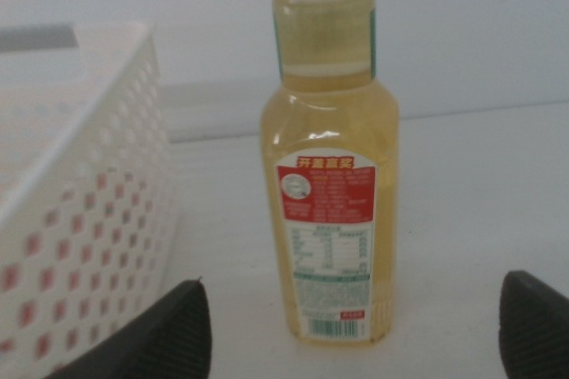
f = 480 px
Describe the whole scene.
A bottle of pale yellow liquid with a red, white and green label stands upright on a white surface. A white perforated basket is on the left, with something red showing through its holes. Two dark gripper fingers reach in at the lower left and right edges.

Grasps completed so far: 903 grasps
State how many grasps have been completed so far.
903 grasps

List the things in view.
Bottle, white perforated basket, white surface, dark gripper fingers

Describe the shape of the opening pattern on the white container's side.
Rows of small rounded holes

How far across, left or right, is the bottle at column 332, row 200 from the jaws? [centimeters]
Left: 0.6 cm.

